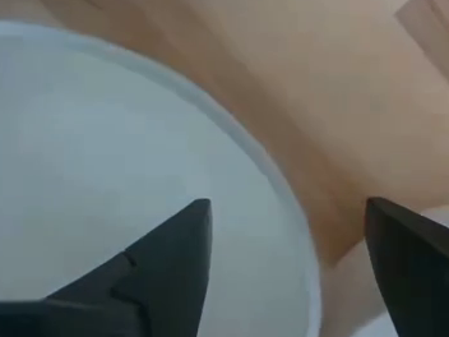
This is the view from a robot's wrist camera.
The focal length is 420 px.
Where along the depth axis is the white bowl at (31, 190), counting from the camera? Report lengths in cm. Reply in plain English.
The camera is 16.6 centimeters from the white bowl at (31, 190).
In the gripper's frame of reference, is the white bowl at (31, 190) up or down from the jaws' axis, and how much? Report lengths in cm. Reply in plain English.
In the gripper's frame, the vertical correction needed to align with the white bowl at (31, 190) is 2.1 centimeters down.
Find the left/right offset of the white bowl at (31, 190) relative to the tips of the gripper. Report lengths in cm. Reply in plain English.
Looks like 9.8 centimeters left.
